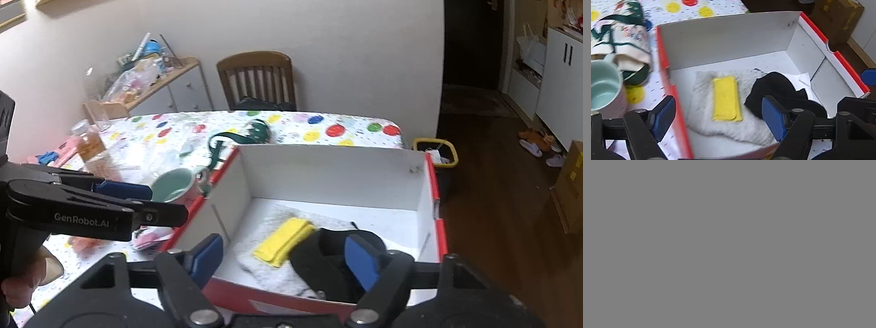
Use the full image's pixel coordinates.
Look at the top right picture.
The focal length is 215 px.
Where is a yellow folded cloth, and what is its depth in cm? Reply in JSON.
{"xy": [726, 98], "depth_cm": 32.8}
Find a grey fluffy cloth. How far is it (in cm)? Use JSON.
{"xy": [704, 118], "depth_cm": 30.9}
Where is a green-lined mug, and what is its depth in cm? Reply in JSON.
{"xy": [597, 90], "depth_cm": 30.2}
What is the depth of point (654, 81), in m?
0.363
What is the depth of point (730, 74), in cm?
37.8
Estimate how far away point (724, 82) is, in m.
0.353
